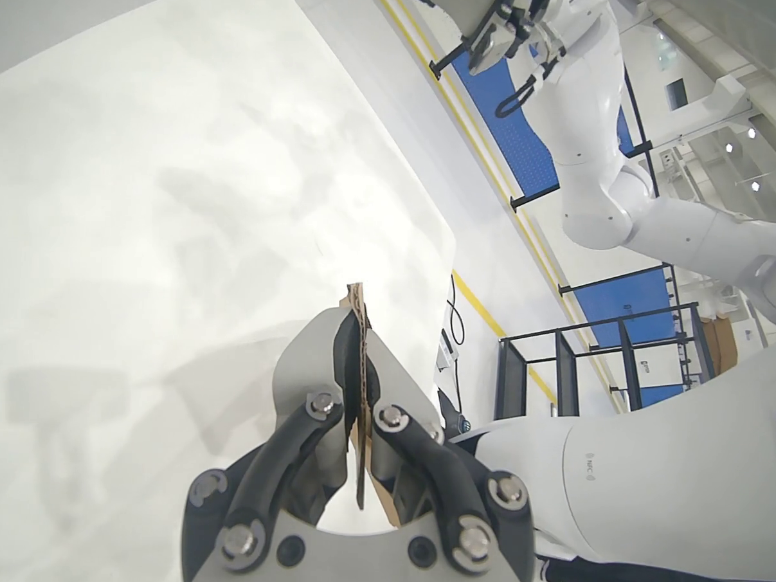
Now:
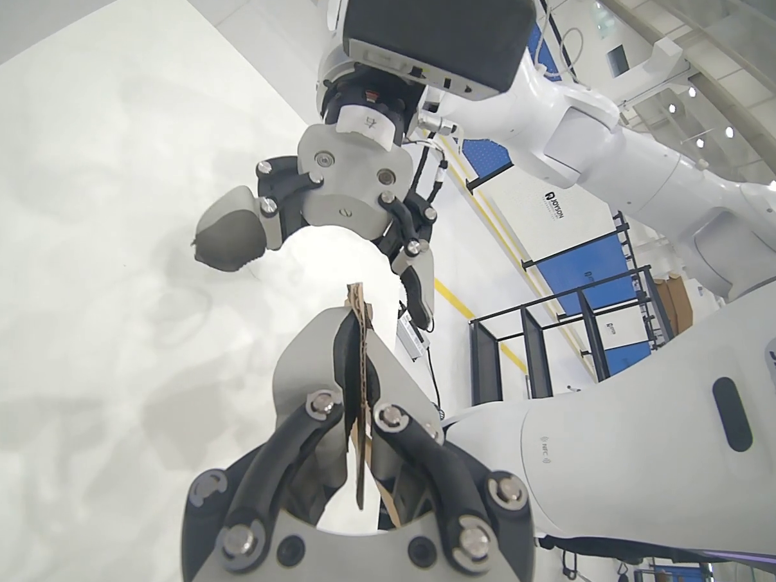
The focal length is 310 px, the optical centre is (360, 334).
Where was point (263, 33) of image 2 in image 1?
[329, 37]
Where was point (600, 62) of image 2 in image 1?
[658, 94]
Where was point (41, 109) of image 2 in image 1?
[152, 68]
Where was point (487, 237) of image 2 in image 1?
[525, 257]
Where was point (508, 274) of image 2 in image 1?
[544, 297]
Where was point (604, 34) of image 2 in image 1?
[665, 66]
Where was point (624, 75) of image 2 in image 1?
[682, 109]
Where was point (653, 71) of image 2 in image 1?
[712, 108]
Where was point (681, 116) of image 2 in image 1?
[737, 157]
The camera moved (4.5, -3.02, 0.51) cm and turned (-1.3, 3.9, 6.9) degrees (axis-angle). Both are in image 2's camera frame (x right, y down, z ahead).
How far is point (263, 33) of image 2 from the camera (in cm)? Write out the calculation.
In image 1: (329, 37)
Lens distortion: too large to triangulate
Depth by eye ~ 153.0 cm
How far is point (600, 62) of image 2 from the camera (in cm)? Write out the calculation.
In image 1: (658, 94)
Lens distortion: too large to triangulate
Depth by eye ~ 396.2 cm
